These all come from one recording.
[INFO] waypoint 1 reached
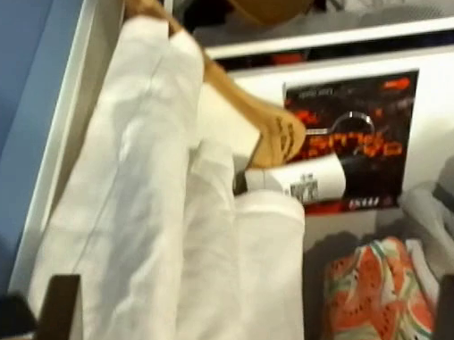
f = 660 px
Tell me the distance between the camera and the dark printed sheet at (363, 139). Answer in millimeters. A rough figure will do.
838
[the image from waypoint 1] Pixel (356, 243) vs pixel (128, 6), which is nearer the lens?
pixel (128, 6)
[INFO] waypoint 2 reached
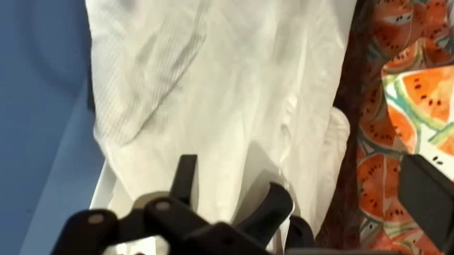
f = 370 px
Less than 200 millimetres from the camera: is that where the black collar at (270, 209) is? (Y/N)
N
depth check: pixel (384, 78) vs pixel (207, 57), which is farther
pixel (384, 78)
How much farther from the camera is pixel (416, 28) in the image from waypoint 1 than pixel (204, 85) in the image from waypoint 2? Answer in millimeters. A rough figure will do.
515
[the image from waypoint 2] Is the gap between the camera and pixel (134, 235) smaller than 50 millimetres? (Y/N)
N
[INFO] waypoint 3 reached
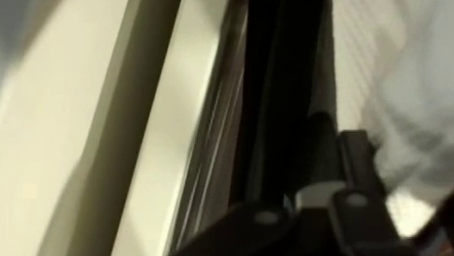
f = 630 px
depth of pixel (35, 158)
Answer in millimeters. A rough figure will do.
166
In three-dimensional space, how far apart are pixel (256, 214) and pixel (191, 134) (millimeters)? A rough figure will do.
128
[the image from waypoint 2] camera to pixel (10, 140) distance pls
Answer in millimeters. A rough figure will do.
215
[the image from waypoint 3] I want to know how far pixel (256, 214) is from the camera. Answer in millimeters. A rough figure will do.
121
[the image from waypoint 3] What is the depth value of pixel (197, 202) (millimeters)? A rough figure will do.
270
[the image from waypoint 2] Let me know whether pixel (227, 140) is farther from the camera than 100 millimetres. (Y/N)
Y
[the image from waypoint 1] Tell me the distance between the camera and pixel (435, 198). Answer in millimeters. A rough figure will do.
905
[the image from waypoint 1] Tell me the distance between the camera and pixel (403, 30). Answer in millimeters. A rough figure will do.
826
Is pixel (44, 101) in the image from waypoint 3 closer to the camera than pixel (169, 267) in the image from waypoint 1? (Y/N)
Y
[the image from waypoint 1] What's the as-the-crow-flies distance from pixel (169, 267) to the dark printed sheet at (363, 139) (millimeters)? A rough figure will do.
453
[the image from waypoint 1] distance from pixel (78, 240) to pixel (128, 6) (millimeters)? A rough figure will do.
332
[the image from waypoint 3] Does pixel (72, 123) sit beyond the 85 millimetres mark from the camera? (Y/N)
Y
